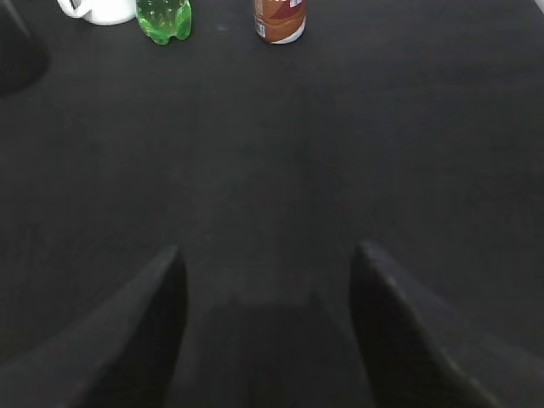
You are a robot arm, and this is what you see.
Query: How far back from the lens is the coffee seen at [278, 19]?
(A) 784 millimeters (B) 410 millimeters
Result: (B) 410 millimeters
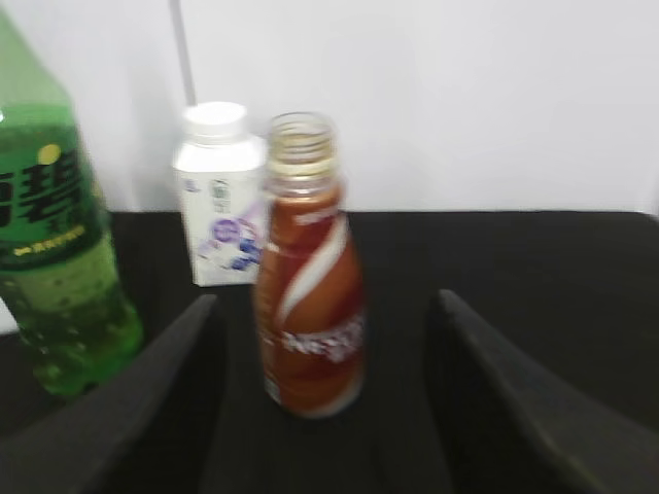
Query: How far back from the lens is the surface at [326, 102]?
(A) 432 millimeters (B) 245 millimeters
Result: (A) 432 millimeters
